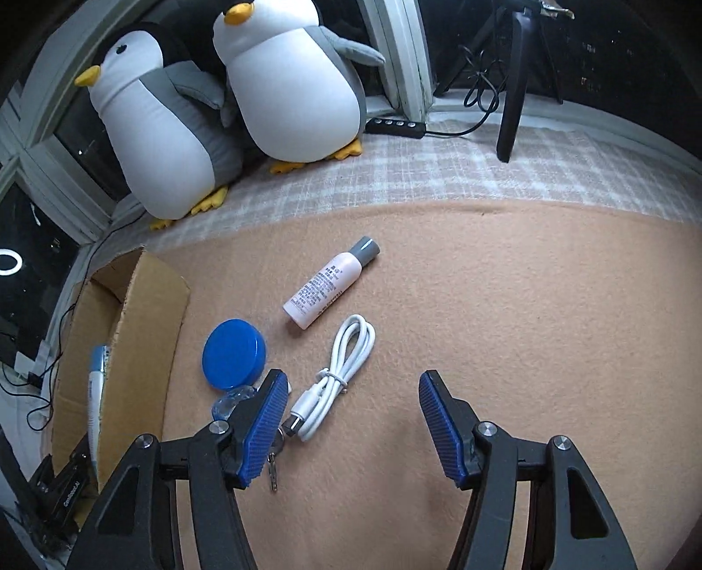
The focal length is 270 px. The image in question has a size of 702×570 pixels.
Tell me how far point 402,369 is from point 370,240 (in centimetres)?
8.3

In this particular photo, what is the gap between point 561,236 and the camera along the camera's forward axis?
15.1 cm

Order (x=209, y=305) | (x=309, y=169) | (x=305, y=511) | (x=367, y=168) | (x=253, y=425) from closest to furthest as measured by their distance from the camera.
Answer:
(x=253, y=425), (x=305, y=511), (x=209, y=305), (x=367, y=168), (x=309, y=169)

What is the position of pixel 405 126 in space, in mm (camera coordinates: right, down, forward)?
(57, -192, 242)

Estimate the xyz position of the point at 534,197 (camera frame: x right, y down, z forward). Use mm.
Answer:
(149, -88, 173)

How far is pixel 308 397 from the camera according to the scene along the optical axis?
132 millimetres

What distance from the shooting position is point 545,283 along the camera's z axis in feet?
0.465

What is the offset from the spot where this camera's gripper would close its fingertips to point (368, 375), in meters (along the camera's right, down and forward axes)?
(0.008, 0.003, 0.019)

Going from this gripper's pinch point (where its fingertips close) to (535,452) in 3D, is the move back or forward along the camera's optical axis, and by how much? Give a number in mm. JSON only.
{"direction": "back", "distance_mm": 66}

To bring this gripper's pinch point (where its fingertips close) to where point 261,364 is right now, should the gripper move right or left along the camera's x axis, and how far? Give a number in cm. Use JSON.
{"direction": "left", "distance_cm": 5.9}

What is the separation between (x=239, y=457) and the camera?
0.065 meters

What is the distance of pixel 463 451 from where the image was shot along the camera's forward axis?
6.6 cm

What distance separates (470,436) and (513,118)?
0.823 ft

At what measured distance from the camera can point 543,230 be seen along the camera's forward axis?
0.157 metres

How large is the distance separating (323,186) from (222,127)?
0.150 metres

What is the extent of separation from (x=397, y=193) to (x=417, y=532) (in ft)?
0.776

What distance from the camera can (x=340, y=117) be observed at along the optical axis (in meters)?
0.208

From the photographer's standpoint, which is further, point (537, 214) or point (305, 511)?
point (537, 214)

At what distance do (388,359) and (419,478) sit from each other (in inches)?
2.72

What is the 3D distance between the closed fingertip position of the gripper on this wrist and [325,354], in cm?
3.6

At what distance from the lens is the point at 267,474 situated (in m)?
0.135

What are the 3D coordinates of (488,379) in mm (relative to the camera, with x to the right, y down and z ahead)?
(74, 40, 129)

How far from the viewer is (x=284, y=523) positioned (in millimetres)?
118

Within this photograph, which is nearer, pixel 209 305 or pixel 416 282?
pixel 416 282

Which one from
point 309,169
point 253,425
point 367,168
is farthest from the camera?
point 309,169

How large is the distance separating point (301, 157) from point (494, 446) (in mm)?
277

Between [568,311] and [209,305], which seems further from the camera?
[209,305]
